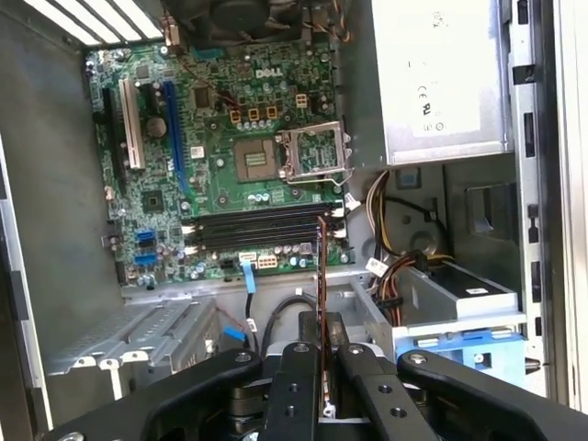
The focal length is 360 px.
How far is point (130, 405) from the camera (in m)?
0.08
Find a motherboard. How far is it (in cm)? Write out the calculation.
Pixel: (223, 152)
Edge pixels: (102, 169), (345, 146)
Size in the image = sqrt((345 - 102)^2 + (169 - 146)^2) = 244 px
True size: about 24.5 cm
Depth = focal length * true size / size in the image = 360 * 24.5 / 244 = 36.1 cm
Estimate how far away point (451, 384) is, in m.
0.09
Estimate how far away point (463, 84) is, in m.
0.22
